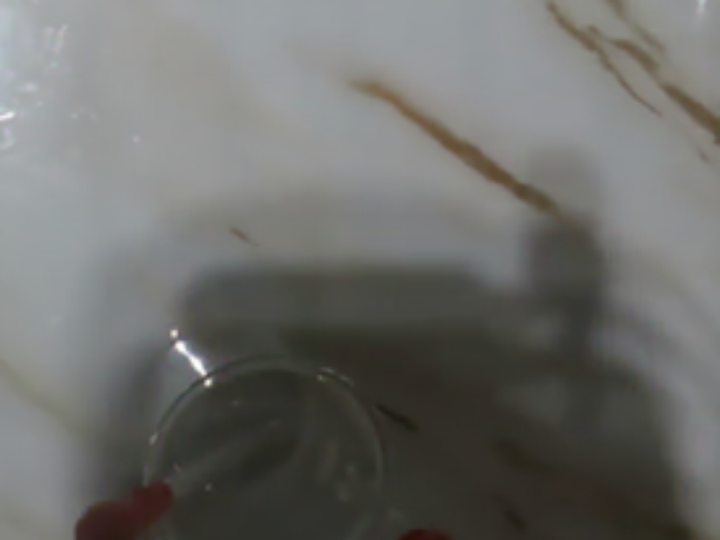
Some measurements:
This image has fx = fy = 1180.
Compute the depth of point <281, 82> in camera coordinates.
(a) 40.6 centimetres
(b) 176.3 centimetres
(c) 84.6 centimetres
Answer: a
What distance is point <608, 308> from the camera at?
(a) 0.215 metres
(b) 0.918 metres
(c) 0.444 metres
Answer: c
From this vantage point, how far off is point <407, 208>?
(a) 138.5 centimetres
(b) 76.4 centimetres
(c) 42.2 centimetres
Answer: c
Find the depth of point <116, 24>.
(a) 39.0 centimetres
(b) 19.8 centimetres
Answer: a
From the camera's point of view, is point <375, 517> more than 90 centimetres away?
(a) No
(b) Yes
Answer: a
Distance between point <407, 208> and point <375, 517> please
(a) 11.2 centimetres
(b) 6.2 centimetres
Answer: a
